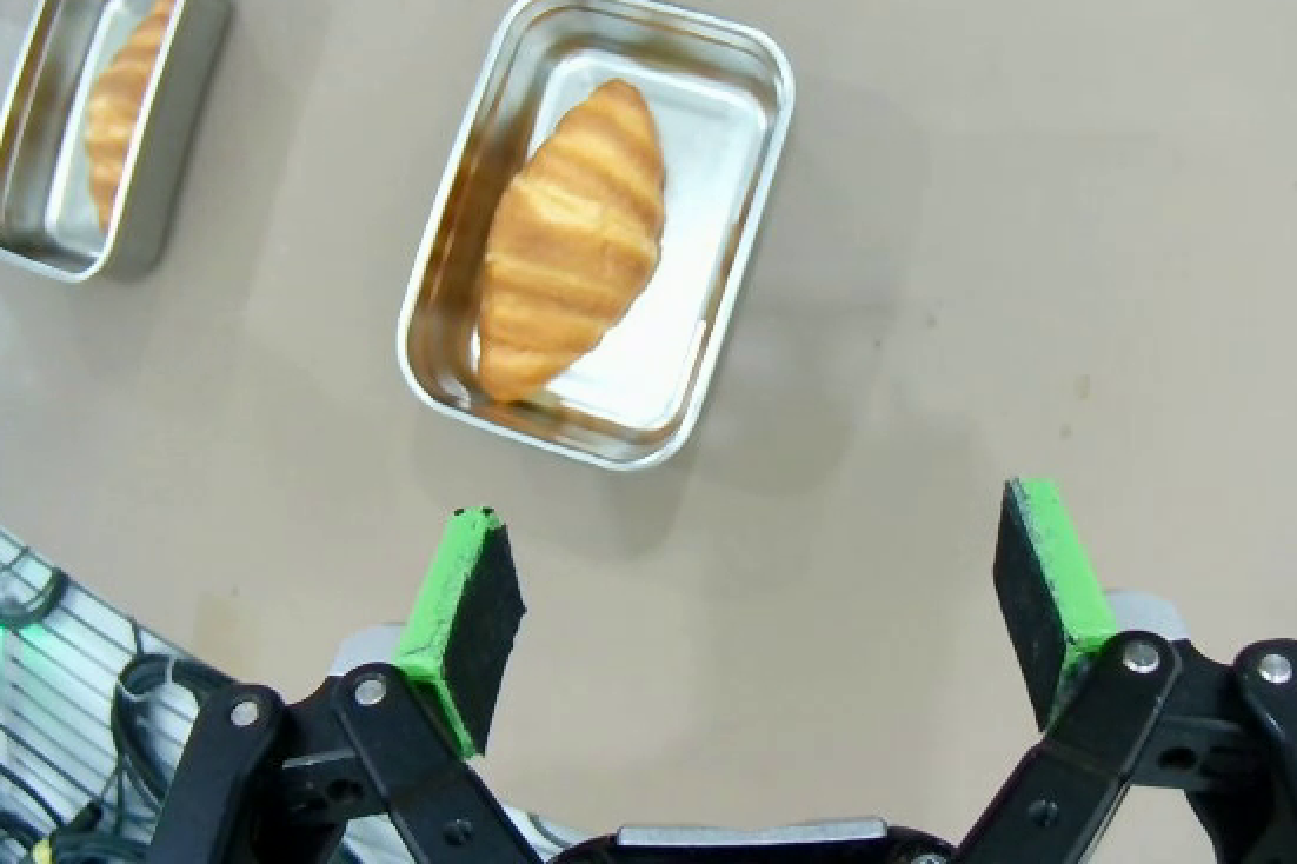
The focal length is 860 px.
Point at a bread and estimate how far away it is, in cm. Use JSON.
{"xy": [575, 234], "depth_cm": 33.6}
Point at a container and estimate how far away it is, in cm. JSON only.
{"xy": [622, 410], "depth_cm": 38.0}
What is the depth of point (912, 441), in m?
0.377
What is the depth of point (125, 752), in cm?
124.8
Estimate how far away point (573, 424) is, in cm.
37.6
